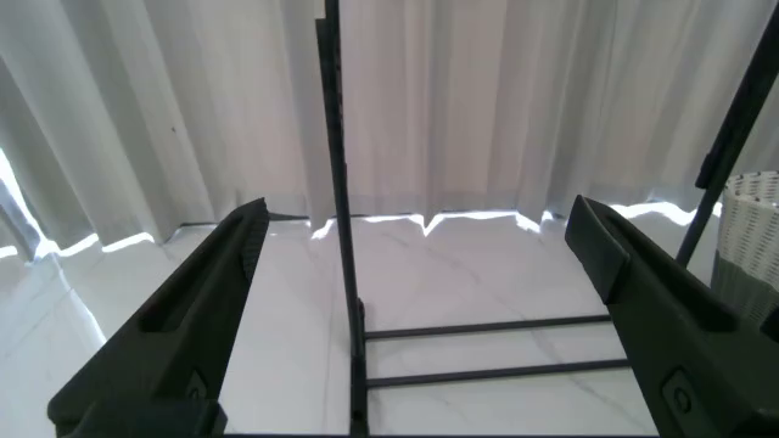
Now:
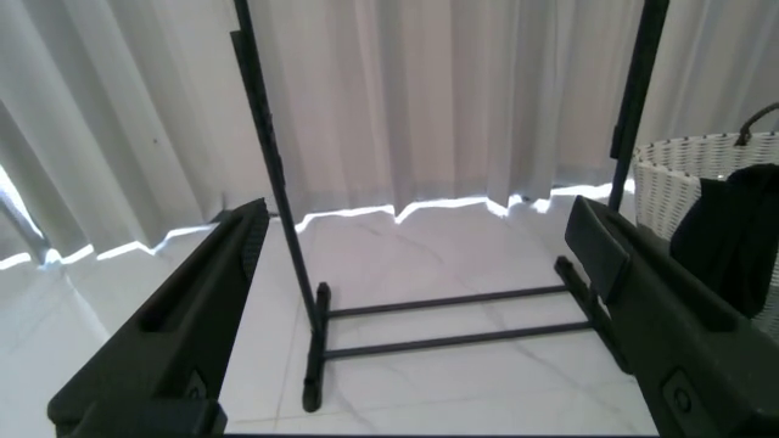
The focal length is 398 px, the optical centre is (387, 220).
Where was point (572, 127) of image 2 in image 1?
[614, 146]
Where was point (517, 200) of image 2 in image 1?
[547, 216]
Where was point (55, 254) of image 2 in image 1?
[49, 247]
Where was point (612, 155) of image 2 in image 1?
[699, 184]
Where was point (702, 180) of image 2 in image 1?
out of view
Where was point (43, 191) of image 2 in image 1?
[39, 178]
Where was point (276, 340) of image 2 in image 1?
[309, 361]
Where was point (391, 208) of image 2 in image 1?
[419, 218]
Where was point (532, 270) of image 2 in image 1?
[578, 296]
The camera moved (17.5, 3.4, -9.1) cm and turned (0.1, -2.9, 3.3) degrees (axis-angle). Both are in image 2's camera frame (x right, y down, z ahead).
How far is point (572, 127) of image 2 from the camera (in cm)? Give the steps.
In image 1: (614, 146)
Lens distortion: small
With the camera's turn undone = (614, 146) rotated by (-0.1, 2.9, -3.3) degrees = (637, 131)
Parallax in x = 637 - 572 = 65 px
Pixels from centre = 637 - 387 = 250 px
Depth = (focal length × move right - pixels from centre × move ahead) / parallax = (398 × 17.5 - 250 × (-9.1)) / 65 = (6965 - (-2275)) / 65 = 9240 / 65 = 142.2 cm
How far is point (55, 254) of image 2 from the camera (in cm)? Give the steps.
In image 1: (49, 247)
Lens distortion: small
With the camera's turn undone = (49, 247) rotated by (-0.1, 2.9, -3.3) degrees = (84, 265)
Parallax in x = 84 - 55 = 29 px
Pixels from centre = 84 - 387 = -303 px
Depth = (focal length × move right - pixels from centre × move ahead) / parallax = (398 × 17.5 - (-303) × (-9.1)) / 29 = (6965 - 2757.3) / 29 = 4207.7 / 29 = 145.1 cm
